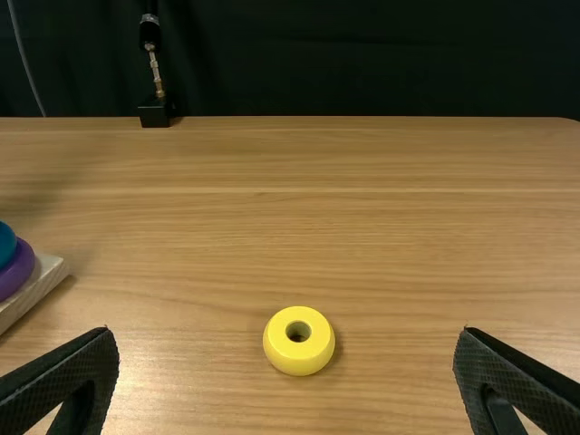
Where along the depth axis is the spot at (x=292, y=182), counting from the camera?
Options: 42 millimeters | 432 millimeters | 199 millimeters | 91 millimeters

432 millimeters

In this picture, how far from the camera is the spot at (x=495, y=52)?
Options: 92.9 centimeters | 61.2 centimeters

61.2 centimeters

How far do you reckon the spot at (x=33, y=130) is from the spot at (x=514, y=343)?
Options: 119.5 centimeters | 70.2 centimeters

70.2 centimeters

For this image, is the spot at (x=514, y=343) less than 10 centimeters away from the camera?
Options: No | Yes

No

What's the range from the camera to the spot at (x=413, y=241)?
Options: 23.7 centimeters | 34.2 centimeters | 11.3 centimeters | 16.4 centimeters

34.2 centimeters

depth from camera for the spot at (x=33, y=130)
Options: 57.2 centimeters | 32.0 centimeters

57.2 centimeters

